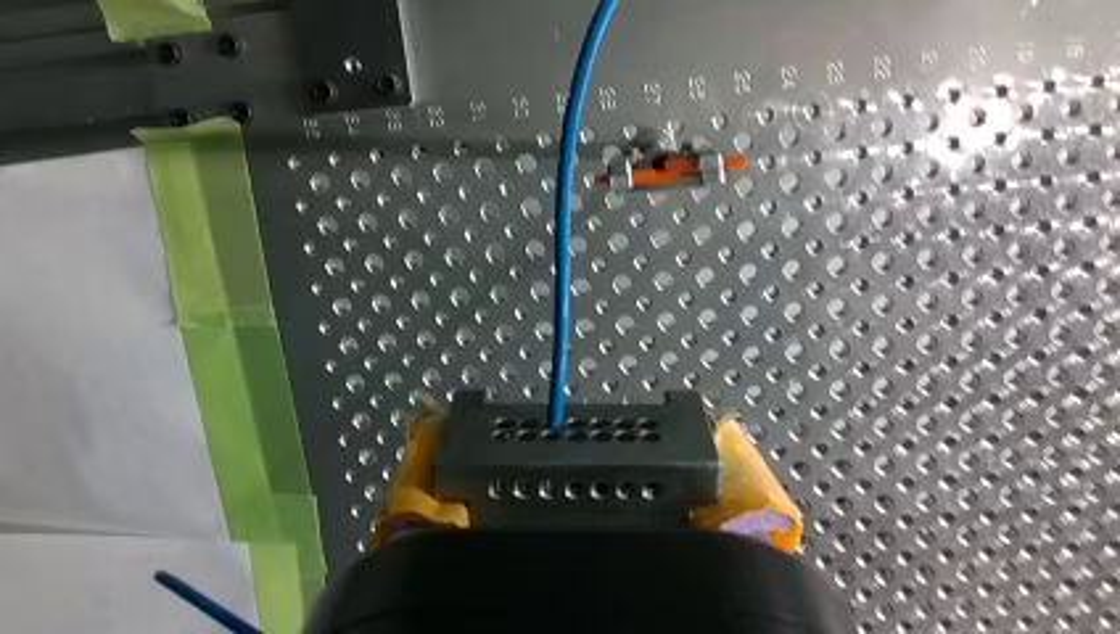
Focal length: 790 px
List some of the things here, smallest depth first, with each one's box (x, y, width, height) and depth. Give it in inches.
- black metal plate: [291, 0, 121, 111], 14.2 in
- green tape strip: [135, 119, 190, 504], 15.2 in
- white paper sheet: [0, 148, 227, 391], 16.8 in
- green tape strip: [248, 544, 56, 90], 17.2 in
- white paper sheet: [0, 534, 259, 100], 18.2 in

